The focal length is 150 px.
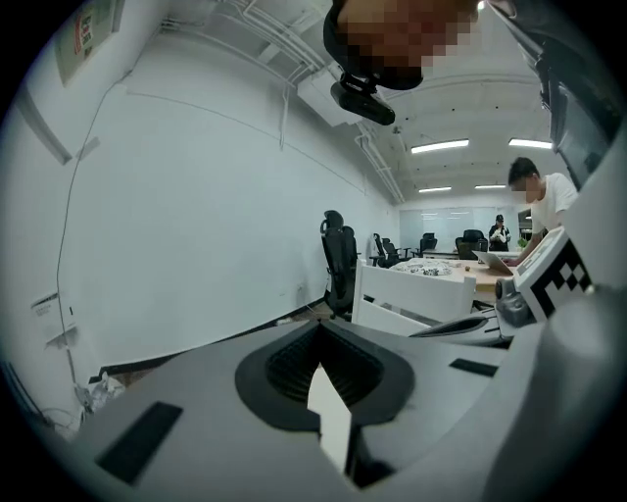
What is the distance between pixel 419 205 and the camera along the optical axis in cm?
516.3

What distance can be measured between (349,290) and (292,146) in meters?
1.687

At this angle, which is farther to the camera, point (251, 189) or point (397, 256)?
point (397, 256)

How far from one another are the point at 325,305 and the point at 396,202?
18.357ft

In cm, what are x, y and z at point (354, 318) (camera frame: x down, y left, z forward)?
(25.4, -13.8, 50.1)

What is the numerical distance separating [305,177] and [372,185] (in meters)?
2.747

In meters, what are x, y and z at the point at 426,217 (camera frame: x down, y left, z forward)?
(-1.242, -4.348, 4.983)

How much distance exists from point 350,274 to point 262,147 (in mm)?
1434

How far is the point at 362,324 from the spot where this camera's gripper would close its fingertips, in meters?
0.433

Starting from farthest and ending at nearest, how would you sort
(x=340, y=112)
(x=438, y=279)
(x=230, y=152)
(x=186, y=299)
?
(x=340, y=112), (x=230, y=152), (x=186, y=299), (x=438, y=279)

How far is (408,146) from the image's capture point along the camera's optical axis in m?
3.026

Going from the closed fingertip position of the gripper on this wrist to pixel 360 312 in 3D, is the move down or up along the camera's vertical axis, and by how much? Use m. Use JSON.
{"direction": "down", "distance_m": 0.169}

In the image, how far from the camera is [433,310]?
0.264 meters

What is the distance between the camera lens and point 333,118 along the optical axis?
1719 mm

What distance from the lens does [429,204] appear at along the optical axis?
16.139ft

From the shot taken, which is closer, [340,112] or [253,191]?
[253,191]

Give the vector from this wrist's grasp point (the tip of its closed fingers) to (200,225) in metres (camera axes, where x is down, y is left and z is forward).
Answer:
(-0.223, 0.838, 0.785)

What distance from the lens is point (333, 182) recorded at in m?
2.243

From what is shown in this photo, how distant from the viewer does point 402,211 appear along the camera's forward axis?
557.3cm

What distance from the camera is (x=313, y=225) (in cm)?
189.0

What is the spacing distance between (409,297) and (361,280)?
18.2 centimetres

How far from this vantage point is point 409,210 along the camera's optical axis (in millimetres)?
5399

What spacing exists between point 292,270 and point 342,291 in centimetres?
68.6

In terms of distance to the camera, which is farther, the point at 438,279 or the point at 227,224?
the point at 227,224

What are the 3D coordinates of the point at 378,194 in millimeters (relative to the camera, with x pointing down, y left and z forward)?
(-1654, -1905, 4183)

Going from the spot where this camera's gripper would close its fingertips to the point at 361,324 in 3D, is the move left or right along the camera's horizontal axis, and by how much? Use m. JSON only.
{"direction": "right", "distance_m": 0.149}

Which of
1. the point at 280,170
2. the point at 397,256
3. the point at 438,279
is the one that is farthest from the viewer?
the point at 397,256
